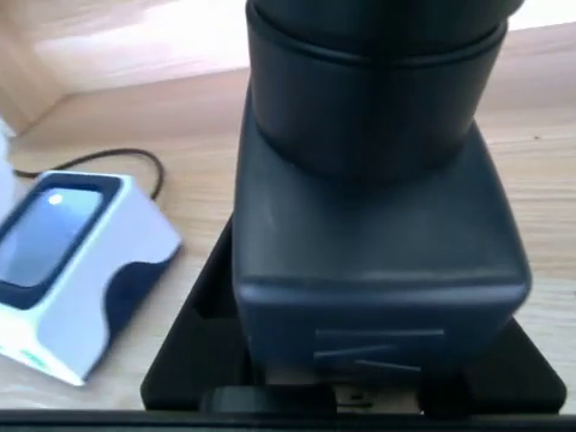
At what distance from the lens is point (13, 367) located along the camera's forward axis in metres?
0.249

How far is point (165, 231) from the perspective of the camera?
26.0cm

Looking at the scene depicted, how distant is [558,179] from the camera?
23.2cm

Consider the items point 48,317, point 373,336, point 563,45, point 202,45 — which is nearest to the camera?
point 373,336

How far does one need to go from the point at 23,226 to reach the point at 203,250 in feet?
0.361

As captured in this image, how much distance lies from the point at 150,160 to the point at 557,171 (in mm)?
338

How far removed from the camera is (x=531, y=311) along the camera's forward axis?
0.181 m

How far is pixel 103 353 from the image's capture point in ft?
0.768

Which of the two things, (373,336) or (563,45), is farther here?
(563,45)

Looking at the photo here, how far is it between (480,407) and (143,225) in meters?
0.219

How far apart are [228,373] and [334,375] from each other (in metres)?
0.019

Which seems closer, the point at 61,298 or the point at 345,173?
the point at 345,173

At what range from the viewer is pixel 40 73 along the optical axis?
554 mm

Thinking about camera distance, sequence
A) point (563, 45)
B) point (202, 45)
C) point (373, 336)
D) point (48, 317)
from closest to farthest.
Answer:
point (373, 336) < point (48, 317) < point (563, 45) < point (202, 45)

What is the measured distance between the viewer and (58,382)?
23.0 centimetres

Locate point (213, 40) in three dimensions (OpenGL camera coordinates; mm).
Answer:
(-86, 203, -457)

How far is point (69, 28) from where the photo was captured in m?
0.504

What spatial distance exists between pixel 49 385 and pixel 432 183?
0.835ft

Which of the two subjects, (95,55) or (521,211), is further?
(95,55)

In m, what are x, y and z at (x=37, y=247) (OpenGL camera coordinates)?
(-0.142, -0.018, -0.229)

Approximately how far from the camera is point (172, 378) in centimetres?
7.1

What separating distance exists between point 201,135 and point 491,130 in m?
0.259

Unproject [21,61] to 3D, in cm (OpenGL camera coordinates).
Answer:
(-35.5, 20.5, -53.4)
